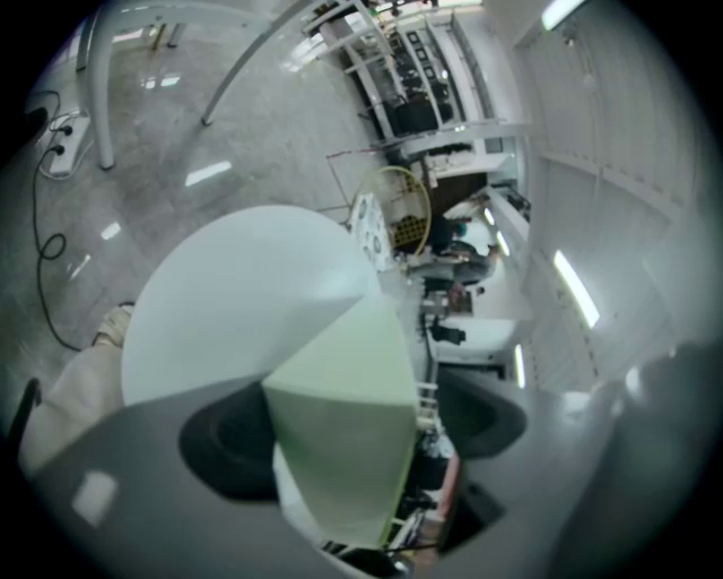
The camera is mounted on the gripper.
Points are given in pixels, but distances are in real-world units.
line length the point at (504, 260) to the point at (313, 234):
5.99 m
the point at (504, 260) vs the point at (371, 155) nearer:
the point at (371, 155)
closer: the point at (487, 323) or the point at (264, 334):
the point at (264, 334)
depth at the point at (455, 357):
5.01 m
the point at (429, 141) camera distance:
2.44 m
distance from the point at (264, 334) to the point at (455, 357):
6.17 m
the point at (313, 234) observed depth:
0.26 m
